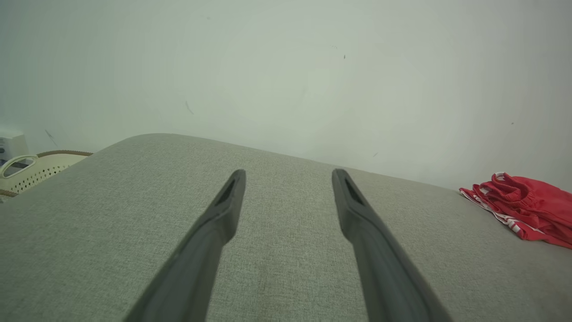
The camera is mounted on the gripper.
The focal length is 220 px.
distance camera to the surface at (94,199): 10 in
farther from lens, the surface at (414,245) or the surface at (325,284): the surface at (414,245)
3D distance between the surface at (472,170) and the surface at (414,245): 22 in
the surface at (94,199)–the surface at (517,238) distance: 25 in
camera range to the surface at (517,238): 14 in
lens-to-surface at (82,247) distance: 8 in
